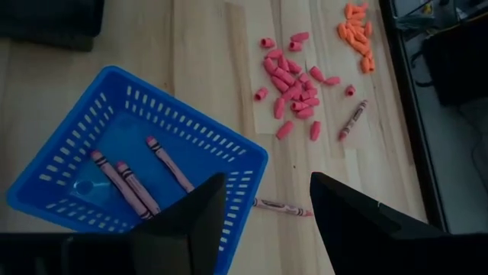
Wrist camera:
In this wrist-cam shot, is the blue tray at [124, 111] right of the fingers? no
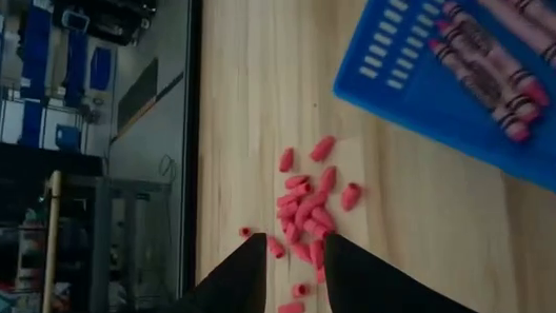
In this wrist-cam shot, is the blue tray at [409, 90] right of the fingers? yes
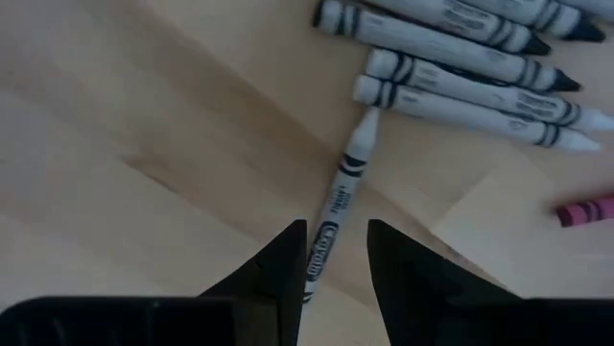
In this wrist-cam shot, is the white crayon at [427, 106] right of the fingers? yes
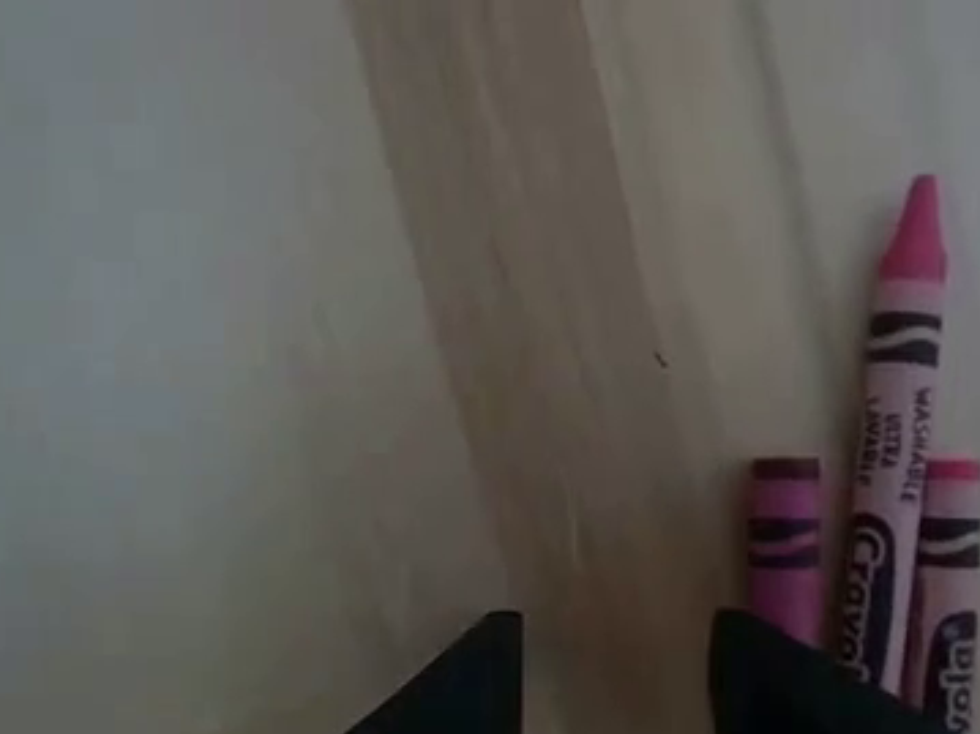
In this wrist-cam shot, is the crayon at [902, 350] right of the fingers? yes
